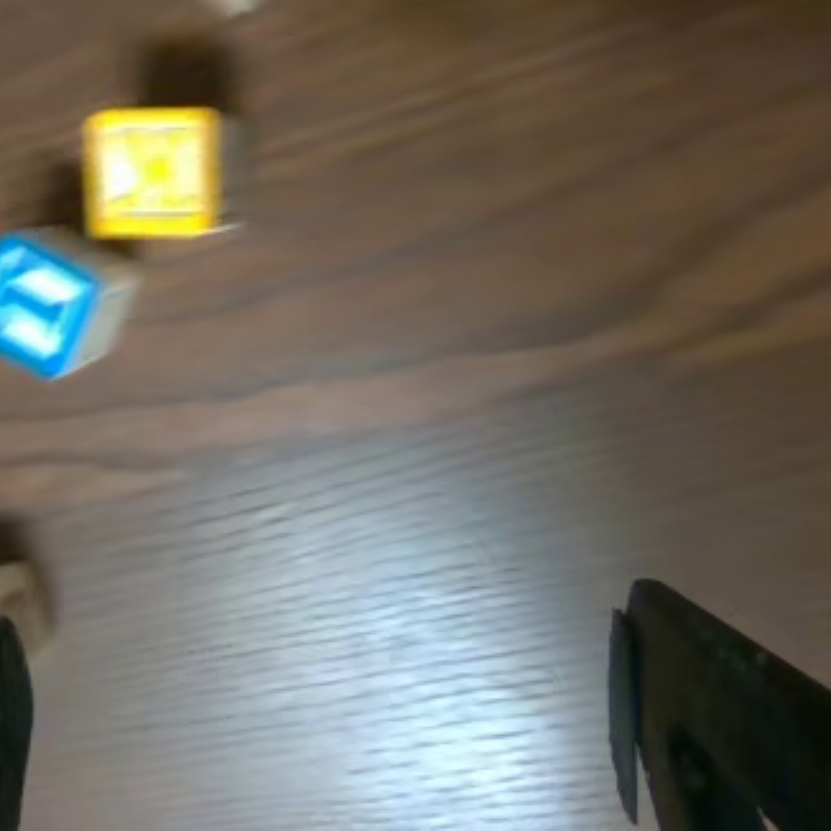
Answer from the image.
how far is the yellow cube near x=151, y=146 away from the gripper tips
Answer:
145 mm.
